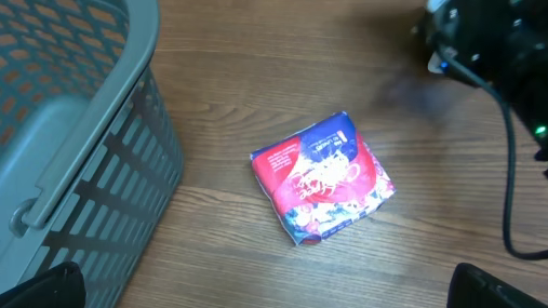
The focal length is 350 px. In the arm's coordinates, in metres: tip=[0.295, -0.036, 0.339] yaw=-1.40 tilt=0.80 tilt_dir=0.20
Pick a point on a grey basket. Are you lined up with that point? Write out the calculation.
Grey basket: pixel (19, 12)
Spot straight below the gripper: (267, 283)
Error right in the image ≈ -0.234 m
Error up in the image ≈ 0.239 m
Image right, in the arm's axes = (cos(yaw), sin(yaw)) = (cos(-1.40), sin(-1.40)) = (0.170, -0.985)
Image up, in the arm's axes = (-sin(yaw), cos(yaw)) = (0.985, 0.170)
Move = error right × image right + error up × image up = -0.234 × (0.170, -0.985) + 0.239 × (0.985, 0.170) = (0.196, 0.271) m
Target = tip + move = (0.295, -0.036) + (0.196, 0.271) = (0.491, 0.235) m
Length of the move = √(0.196² + 0.271²) = 0.334 m
Lined up (within 0.02 m)? 0.334 ≥ 0.02, so no
